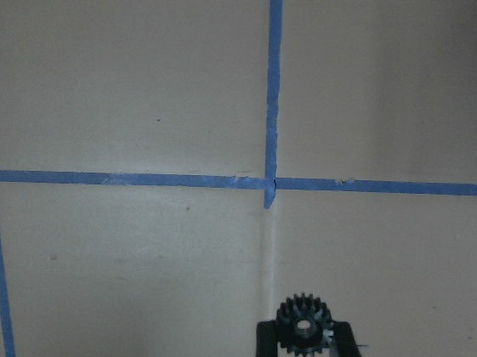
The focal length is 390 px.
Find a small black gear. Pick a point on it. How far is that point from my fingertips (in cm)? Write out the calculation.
Where the fingertips would meet: pixel (303, 349), depth ≈ 16.0 cm
Small black gear: pixel (304, 322), depth ≈ 13.8 cm
Forward = object depth − fingertip depth = 13.8 − 16.0 = -2.2 cm
Right of the fingertips ≈ -0.1 cm
Down from the fingertips ≈ -1.7 cm
Straight-line distance = √(forward² + right² + down²) = √((-2.2)² + (-0.1)² + (-1.7)²) = 2.8 cm
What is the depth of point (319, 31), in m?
0.31
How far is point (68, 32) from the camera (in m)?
0.31
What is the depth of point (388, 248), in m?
0.35
